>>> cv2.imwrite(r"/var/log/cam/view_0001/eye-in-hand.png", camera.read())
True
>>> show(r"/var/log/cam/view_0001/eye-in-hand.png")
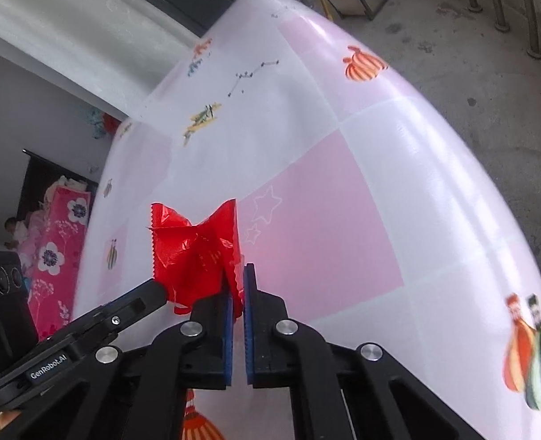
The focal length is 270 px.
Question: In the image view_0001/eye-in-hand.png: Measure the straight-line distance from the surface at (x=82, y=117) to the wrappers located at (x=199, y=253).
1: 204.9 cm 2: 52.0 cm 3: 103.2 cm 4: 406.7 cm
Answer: 1

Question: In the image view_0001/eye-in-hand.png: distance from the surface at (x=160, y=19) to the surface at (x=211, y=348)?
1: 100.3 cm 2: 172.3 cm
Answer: 1

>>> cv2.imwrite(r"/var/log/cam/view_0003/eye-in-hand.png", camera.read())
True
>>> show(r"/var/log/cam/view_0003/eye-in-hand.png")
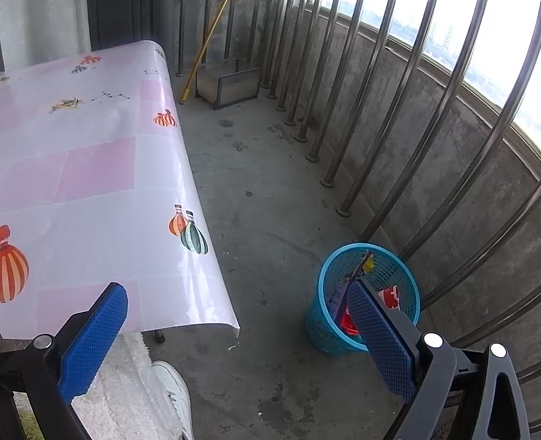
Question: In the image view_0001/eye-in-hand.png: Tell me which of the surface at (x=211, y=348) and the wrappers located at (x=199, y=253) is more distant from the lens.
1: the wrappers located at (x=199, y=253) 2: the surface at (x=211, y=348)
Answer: 1

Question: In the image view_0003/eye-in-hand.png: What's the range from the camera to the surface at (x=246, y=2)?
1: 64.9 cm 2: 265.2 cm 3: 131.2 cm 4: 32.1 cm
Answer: 3

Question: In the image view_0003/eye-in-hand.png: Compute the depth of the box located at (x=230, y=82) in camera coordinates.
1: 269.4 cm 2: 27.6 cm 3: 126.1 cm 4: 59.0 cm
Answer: 3

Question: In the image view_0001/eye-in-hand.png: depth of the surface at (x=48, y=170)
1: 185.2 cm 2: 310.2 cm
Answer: 1

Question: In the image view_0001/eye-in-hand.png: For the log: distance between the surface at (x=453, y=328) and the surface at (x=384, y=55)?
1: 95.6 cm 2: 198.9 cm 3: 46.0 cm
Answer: 1

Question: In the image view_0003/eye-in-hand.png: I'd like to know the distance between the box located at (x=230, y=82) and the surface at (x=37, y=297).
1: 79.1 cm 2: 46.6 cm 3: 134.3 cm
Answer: 3

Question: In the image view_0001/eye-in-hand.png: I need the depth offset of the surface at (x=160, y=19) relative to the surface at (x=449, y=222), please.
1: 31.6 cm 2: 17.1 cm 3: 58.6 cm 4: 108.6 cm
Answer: 3

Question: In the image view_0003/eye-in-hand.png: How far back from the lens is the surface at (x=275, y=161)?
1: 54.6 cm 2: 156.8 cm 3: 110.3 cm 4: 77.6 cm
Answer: 3

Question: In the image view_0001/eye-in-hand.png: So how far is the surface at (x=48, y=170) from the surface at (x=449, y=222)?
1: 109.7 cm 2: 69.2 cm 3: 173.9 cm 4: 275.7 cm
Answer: 4

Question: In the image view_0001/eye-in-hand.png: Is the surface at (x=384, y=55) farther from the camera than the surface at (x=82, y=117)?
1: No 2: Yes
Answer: 1

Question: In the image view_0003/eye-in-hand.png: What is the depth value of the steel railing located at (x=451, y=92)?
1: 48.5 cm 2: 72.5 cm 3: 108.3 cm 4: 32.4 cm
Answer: 1

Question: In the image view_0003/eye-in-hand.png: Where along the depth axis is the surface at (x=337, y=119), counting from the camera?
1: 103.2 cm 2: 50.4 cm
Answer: 1

